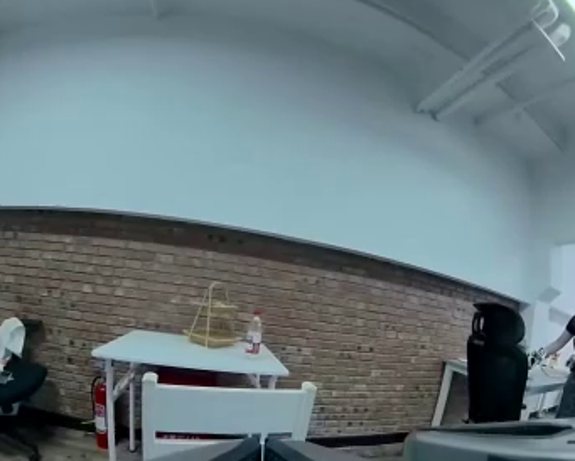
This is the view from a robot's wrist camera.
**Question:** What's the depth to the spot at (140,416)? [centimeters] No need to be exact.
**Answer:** Around 113 cm

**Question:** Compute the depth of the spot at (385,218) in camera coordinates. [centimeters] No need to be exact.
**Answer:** Around 174 cm

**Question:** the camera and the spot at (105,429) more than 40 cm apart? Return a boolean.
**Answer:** True

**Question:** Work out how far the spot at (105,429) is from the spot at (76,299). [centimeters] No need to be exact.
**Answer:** Around 82 cm

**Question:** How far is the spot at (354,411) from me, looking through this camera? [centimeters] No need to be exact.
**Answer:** Around 150 cm

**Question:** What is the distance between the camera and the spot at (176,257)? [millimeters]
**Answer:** Around 1445 mm

